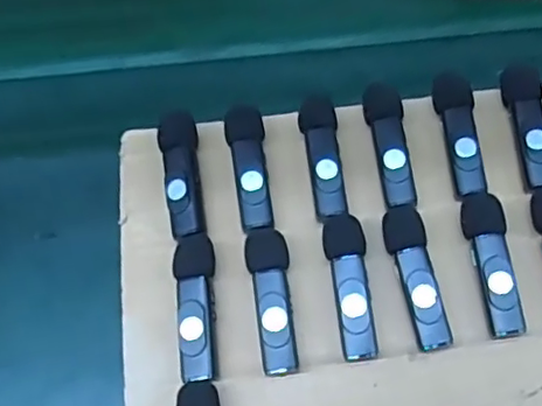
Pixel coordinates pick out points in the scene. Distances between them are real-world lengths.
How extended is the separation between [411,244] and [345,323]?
49 millimetres

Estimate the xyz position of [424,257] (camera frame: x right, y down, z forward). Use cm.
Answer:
(6.8, 2.4, 29.4)

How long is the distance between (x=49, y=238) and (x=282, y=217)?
4.92 inches

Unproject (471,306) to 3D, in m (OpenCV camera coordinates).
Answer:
(0.090, 0.047, 0.295)

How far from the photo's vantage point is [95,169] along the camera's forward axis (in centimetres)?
36.6

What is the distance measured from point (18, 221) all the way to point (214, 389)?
148 millimetres

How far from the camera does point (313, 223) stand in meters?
0.314

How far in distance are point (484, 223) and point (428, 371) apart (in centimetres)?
7.2

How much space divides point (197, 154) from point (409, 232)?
110 mm

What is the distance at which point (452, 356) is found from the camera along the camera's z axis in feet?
0.948

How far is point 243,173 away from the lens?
12.46 inches

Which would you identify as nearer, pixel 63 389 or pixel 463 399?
pixel 463 399

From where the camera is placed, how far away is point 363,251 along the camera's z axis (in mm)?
301

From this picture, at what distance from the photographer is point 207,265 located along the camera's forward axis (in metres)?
0.305

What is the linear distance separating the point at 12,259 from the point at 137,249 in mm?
74

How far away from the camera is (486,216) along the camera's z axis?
302 millimetres

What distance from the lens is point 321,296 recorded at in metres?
0.303

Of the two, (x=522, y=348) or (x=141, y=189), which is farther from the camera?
(x=141, y=189)

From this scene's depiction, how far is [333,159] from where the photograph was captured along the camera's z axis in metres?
0.316

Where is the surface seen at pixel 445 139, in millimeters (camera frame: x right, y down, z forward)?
(84, -31, 317)
